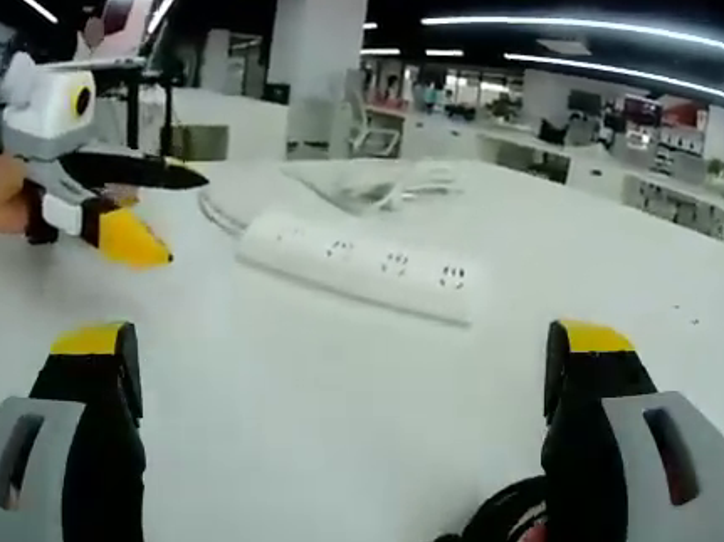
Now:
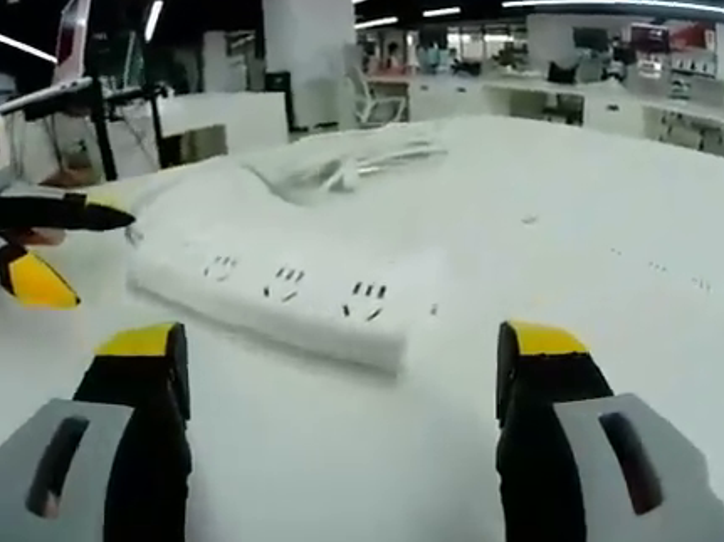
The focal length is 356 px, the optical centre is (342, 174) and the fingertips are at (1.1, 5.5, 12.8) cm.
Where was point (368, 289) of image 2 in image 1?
[453, 271]
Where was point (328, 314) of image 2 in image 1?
[429, 283]
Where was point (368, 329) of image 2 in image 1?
[456, 296]
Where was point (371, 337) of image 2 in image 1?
[456, 305]
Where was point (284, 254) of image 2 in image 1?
[384, 247]
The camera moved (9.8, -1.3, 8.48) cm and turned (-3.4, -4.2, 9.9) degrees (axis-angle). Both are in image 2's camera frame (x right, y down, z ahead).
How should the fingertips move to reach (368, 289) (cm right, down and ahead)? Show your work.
In image 1: (453, 271)
Lens distortion: too large to triangulate
Estimated depth: about 16.2 cm
Right of the camera: about 1.2 cm
Down from the camera: about 5.4 cm
Offset = (right, down, depth) - fingertips = (1.2, 5.4, 16.2) - (1.1, 5.5, 12.8) = (0.1, -0.1, 3.4) cm
Between the fingers? no
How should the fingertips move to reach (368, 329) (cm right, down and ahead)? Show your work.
In image 1: (456, 296)
Lens distortion: too large to triangulate
Estimated depth: about 14.1 cm
Right of the camera: about 1.1 cm
Down from the camera: about 6.6 cm
Offset = (right, down, depth) - fingertips = (1.1, 6.6, 14.1) - (1.1, 5.5, 12.8) = (0.0, 1.1, 1.3) cm
Between the fingers? maybe
